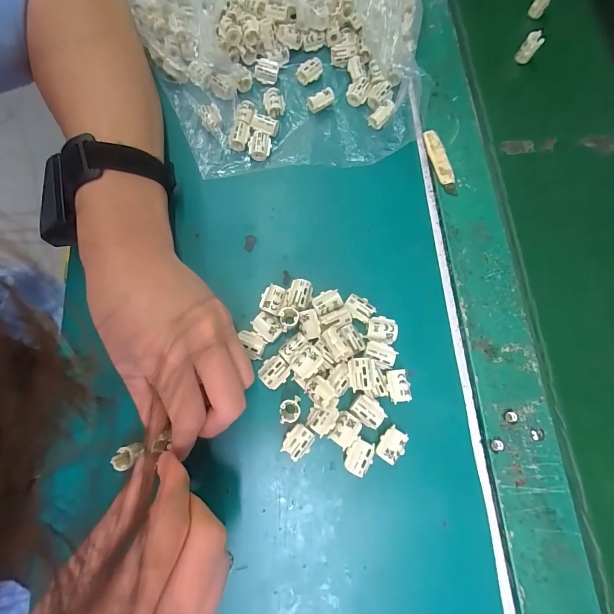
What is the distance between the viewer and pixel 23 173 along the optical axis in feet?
0.76

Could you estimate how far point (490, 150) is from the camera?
304mm

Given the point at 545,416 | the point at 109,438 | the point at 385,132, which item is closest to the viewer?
the point at 109,438

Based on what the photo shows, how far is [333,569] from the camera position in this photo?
235 mm

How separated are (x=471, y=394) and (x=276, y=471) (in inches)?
5.93

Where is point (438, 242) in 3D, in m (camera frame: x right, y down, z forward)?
(0.107, -0.053, 0.284)

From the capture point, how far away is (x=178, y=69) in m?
0.29

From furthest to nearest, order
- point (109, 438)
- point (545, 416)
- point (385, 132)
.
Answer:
1. point (385, 132)
2. point (545, 416)
3. point (109, 438)

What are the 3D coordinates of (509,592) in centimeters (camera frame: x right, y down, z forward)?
(12.7, 18.0, 23.5)

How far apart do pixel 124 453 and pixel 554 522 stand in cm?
28.6

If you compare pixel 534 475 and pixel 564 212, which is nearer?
pixel 534 475

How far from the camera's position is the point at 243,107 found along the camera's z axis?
0.946 feet

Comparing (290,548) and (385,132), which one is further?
(385,132)

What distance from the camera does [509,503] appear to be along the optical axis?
244mm

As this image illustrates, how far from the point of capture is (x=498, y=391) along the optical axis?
0.26 metres

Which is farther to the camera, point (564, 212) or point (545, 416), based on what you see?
point (564, 212)

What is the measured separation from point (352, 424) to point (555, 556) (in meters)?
0.15

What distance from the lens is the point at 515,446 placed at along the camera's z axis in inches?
9.87

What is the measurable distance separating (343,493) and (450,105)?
0.33 meters

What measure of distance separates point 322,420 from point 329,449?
2.5 centimetres

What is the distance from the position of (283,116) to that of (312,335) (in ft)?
0.65

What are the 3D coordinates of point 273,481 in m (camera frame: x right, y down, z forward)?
(-0.024, 0.121, 0.244)

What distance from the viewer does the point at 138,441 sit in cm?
23.0
